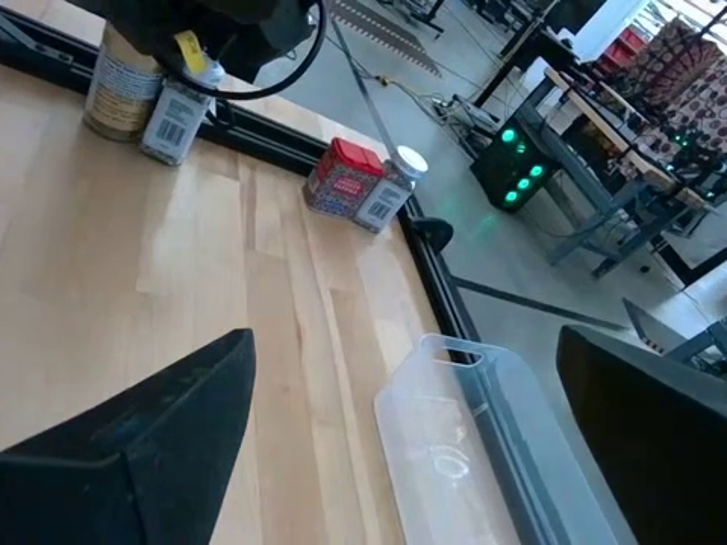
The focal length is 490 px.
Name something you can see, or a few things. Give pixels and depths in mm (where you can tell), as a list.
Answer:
- tan jar [117,88]: 441 mm
- clear jar [176,121]

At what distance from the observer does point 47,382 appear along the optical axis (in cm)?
29.9

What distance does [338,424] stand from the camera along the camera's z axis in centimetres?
40.2

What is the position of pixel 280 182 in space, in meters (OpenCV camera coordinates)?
(-0.100, -0.109, 0.596)

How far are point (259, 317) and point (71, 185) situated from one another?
7.66 inches

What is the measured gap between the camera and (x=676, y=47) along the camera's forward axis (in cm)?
343.9

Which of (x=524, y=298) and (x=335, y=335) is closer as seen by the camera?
(x=335, y=335)

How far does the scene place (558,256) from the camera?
11.190 ft

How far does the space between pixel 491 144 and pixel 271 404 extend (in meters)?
3.66

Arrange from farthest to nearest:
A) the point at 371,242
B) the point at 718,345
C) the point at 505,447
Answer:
the point at 718,345 → the point at 371,242 → the point at 505,447

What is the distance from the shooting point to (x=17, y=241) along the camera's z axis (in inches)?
13.80

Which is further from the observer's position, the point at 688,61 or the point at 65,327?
the point at 688,61

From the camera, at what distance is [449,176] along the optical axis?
341.4 cm

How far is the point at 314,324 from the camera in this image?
465 mm

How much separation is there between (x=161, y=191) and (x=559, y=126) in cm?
368.4

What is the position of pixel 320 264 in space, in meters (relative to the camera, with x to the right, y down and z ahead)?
(-0.047, -0.009, 0.531)

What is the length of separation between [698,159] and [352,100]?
230.9 centimetres

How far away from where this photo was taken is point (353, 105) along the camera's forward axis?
333.0 cm
